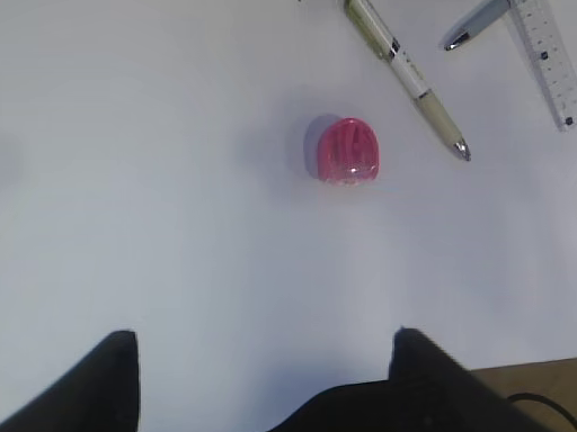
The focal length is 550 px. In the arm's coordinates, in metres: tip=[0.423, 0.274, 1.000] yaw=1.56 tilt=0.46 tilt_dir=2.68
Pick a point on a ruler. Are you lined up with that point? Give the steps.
Ruler: at (533, 17)
Where the gripper would land: (184, 288)
Offset right in the image: about 0.238 m
Offset up in the image: about 0.187 m
Image right, in the arm's axes = (cos(yaw), sin(yaw)) = (cos(1.56), sin(1.56)) = (0.011, 1.000)
Image up, in the arm's axes = (-sin(yaw), cos(yaw)) = (-1.000, 0.011)
Move = offset right * image right + offset up * image up = 0.238 * (0.011, 1.000) + 0.187 * (-1.000, 0.011) = (-0.184, 0.240) m
Goal = tip + move = (0.423, 0.274) + (-0.184, 0.240) = (0.239, 0.514) m
Length of the move = sqrt((-0.184)^2 + 0.240^2) = 0.302 m
Lined up (within 0.02 m)? 0.302 >= 0.02, so no
